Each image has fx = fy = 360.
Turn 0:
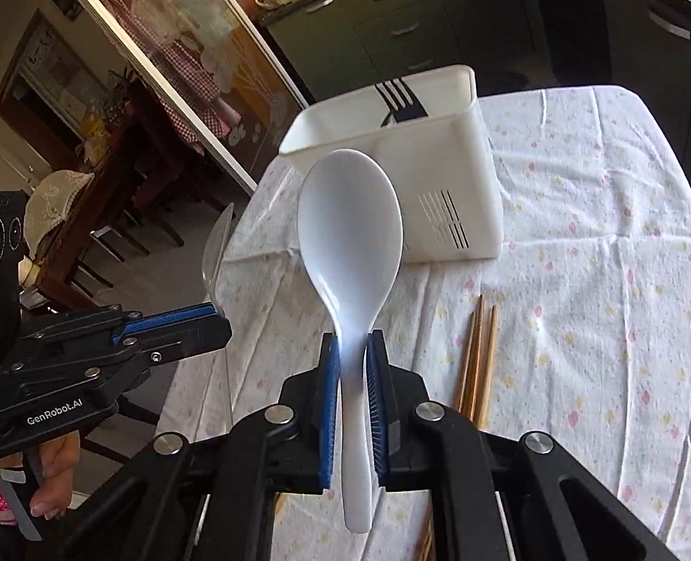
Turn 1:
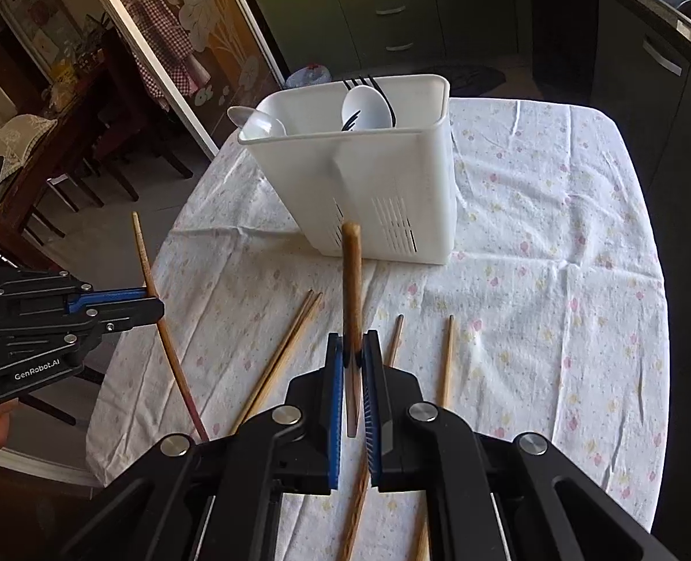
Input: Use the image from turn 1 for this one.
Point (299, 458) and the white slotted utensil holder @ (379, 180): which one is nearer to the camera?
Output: Point (299, 458)
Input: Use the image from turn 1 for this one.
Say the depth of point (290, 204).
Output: 11.2 inches
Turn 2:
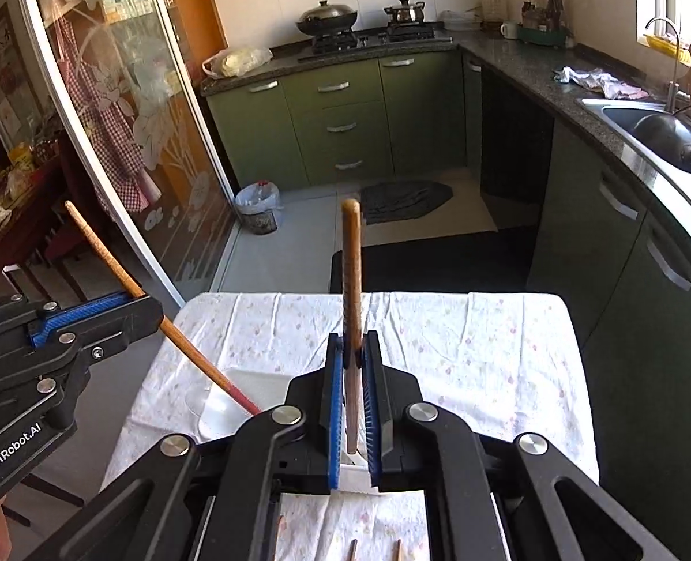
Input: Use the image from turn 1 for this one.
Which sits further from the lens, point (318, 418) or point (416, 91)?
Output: Point (416, 91)
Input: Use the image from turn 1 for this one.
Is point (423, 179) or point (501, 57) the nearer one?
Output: Point (423, 179)
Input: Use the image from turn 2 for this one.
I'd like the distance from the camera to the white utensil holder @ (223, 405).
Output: 16.3 inches
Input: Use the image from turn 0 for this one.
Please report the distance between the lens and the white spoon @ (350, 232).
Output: 4.8 inches
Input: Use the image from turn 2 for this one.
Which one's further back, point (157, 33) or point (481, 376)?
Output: Point (157, 33)
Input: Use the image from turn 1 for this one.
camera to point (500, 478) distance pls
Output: 2.6 inches
